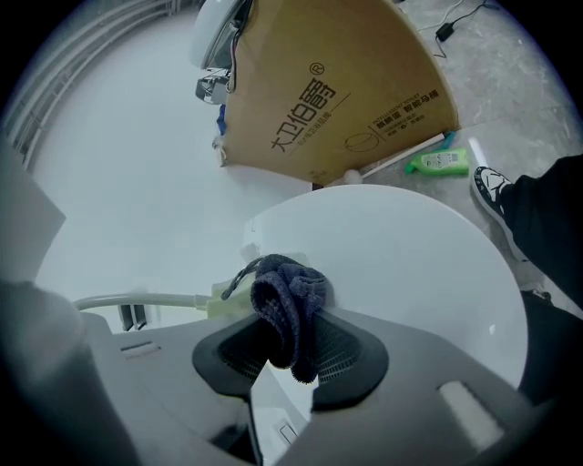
How far is the spot at pixel <299, 226> from where the picture was taken? Answer in m. roughly 0.198 metres
How far is the bunched cloth at <289, 305> from where the picture was taken? Answer in m. roughly 0.085 metres
How far is the spot at pixel <294, 184> from where the picture was taken? Answer in m. roughly 0.822 metres
How far is the spot at pixel <355, 336> from where the picture was taken? Answer in m. roughly 0.056 metres
How far is the spot at pixel <211, 146> from where the picture was taken? Answer in m. roughly 0.593 metres
How far is the spot at pixel <332, 177> from where the picture was taken? Answer in m. roughly 0.776 metres
